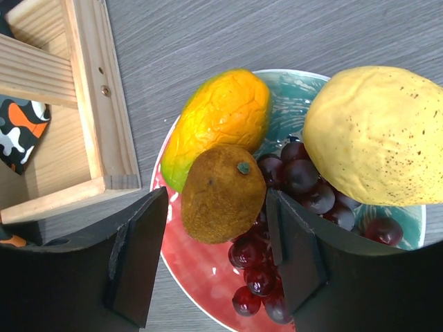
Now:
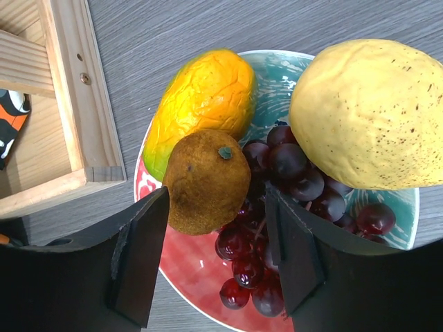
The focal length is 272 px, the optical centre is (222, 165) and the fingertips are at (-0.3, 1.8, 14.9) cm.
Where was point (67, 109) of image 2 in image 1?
[89, 120]
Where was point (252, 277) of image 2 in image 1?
[264, 285]
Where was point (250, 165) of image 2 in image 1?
[266, 179]
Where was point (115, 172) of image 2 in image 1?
[131, 180]
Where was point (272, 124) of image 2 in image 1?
[284, 139]
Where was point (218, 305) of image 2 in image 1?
[229, 311]
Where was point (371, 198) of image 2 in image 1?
[379, 213]
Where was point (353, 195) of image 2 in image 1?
[361, 209]
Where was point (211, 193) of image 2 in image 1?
[230, 206]
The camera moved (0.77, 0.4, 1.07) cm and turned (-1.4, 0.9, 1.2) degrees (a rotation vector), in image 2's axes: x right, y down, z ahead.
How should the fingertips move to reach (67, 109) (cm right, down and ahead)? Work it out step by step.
In image 1: (89, 120)
Lens distortion: small
With the camera's turn undone = (89, 120) rotated by (1.4, -0.9, -1.2) degrees = (82, 116)
Parallax in x = 82 - 67 = 15 px
Pixels from centre = 82 - 222 = -140 px
Depth = (focal length × move right - pixels from centre × move ahead) / parallax = (272 × 0.77 - (-140) × 1.07) / 15 = (209.44 - (-149.8)) / 15 = 359.24 / 15 = 23.9 cm
Right of the camera ≈ -13.8 cm
Down from the camera ≈ -5.0 cm
Offset = (right, down, depth) - fingertips = (-13.8, -5.0, 23.9) - (-0.3, 1.8, 14.9) = (-13.5, -6.8, 9.0) cm
Would the fingertips close on that exact spot? no
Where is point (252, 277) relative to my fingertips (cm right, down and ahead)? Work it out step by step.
In image 1: (264, 285)
Lens distortion: small
With the camera's turn undone = (264, 285) rotated by (1.4, -0.9, -1.2) degrees = (262, 276)
Parallax in x = 262 - 252 = 10 px
Pixels from centre = 262 - 222 = 40 px
Depth = (focal length × move right - pixels from centre × move ahead) / parallax = (272 × 0.77 - 40 × 1.07) / 10 = (209.44 - 42.8) / 10 = 166.64 / 10 = 16.7 cm
Right of the camera = (x - centre x) × depth / focal length = (252 - 222) × 16.7 / 272 = 1.8 cm
Down from the camera = (y - centre y) × depth / focal length = (277 - 165) × 16.7 / 272 = 6.9 cm
Offset = (right, down, depth) - fingertips = (1.8, 6.9, 16.7) - (-0.3, 1.8, 14.9) = (2.1, 5.1, 1.8) cm
Would the fingertips close on that exact spot? no
